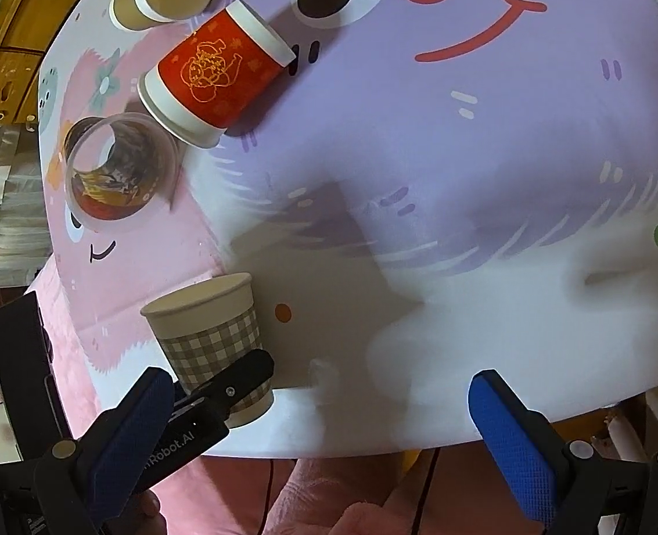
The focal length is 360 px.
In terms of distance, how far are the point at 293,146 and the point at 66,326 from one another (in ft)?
2.738

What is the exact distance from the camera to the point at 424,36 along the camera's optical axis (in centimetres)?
17.6

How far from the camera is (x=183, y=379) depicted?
0.203 m

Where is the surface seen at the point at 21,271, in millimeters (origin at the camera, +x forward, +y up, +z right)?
(1620, -12, -1923)

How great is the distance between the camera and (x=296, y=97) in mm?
219

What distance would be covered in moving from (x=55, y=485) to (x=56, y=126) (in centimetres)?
56.5

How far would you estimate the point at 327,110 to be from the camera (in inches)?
8.29

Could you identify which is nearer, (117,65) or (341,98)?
(341,98)

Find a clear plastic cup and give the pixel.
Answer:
(113, 173)

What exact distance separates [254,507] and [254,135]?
76.3 centimetres

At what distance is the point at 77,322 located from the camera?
0.417 metres

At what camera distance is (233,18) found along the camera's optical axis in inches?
6.48

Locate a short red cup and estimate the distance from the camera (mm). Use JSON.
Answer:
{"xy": [216, 76], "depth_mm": 179}

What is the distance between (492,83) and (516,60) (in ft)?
0.072

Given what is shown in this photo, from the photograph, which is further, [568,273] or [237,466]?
[237,466]

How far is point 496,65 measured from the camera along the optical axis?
0.161 metres

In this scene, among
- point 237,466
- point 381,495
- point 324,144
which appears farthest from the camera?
point 237,466

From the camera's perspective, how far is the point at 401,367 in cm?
21.4

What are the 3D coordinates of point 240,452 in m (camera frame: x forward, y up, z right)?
(0.294, -0.172, -0.082)
